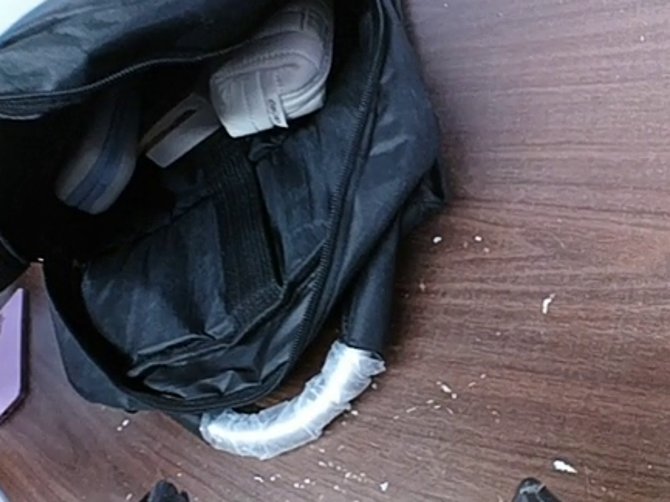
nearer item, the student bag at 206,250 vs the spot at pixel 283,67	the spot at pixel 283,67
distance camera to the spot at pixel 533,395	194 millimetres
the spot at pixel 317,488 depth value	225 millimetres
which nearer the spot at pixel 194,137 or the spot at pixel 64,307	the spot at pixel 64,307
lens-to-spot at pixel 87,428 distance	335 millimetres
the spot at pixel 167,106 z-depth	372 millimetres
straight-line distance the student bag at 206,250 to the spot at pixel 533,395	217 millimetres
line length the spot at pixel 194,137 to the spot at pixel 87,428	233 millimetres
